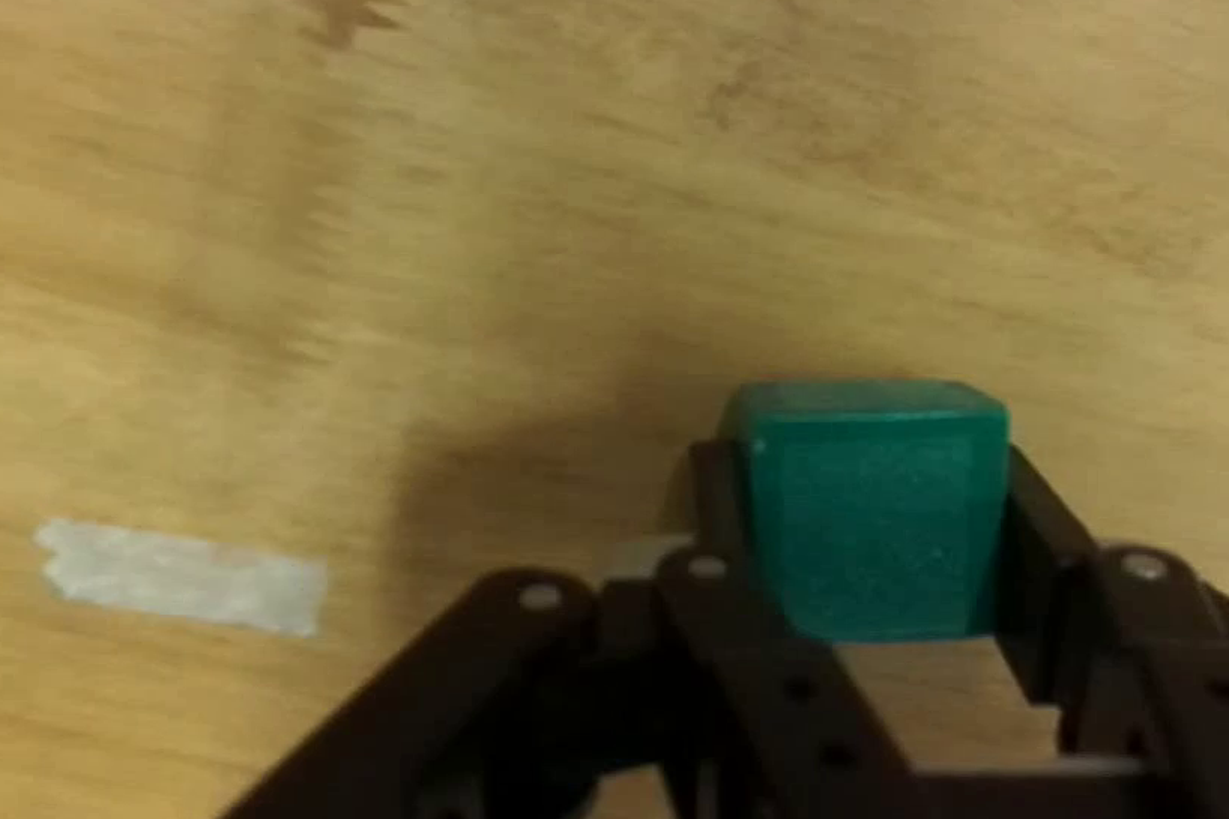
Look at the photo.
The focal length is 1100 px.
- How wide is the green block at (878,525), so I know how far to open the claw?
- roughly 3.5 cm
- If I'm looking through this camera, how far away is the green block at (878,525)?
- roughly 14.7 cm
